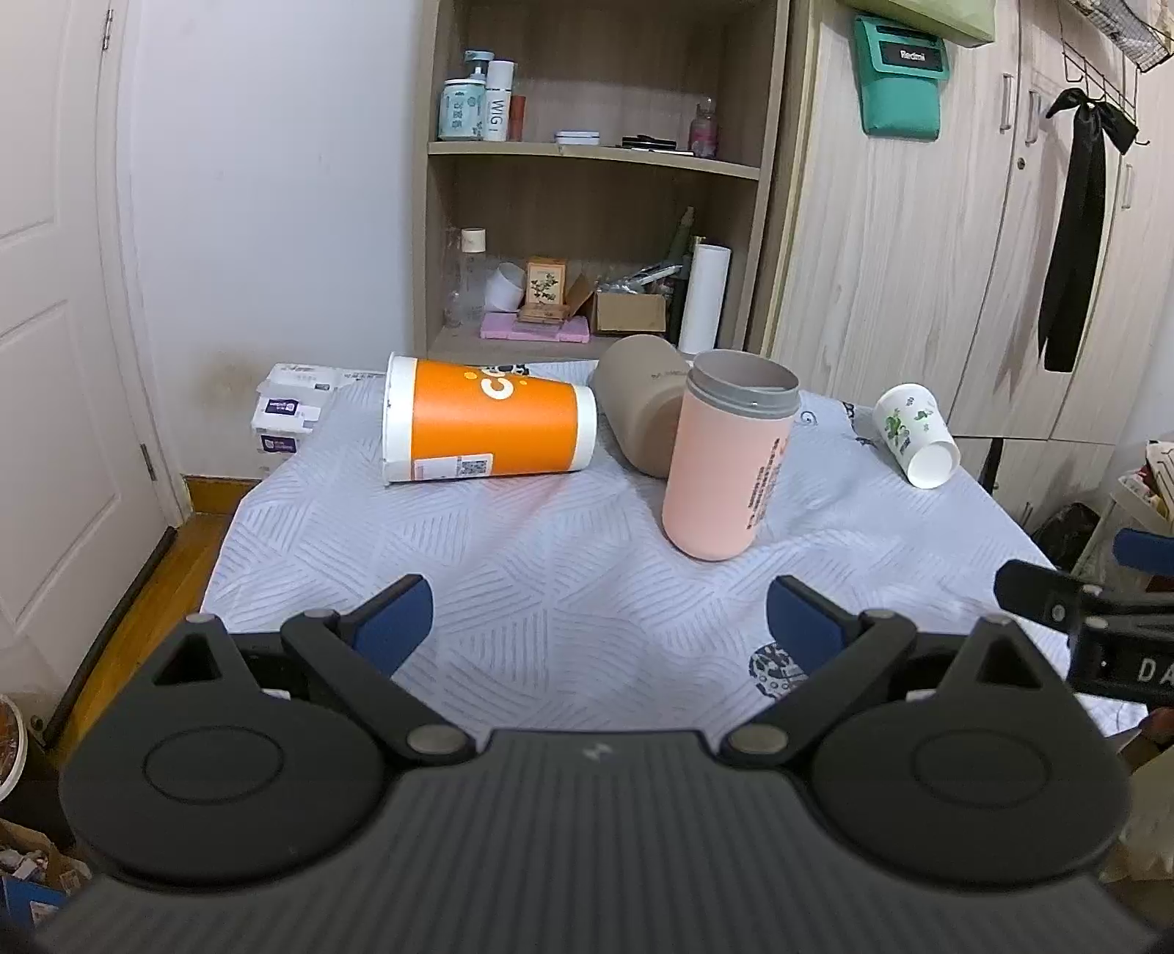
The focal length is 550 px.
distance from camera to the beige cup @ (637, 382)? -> 14.6 inches
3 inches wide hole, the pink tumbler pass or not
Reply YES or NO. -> YES
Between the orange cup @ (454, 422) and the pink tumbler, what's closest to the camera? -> The pink tumbler
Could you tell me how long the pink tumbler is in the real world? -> 4.7 inches
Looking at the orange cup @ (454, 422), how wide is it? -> 2.7 inches
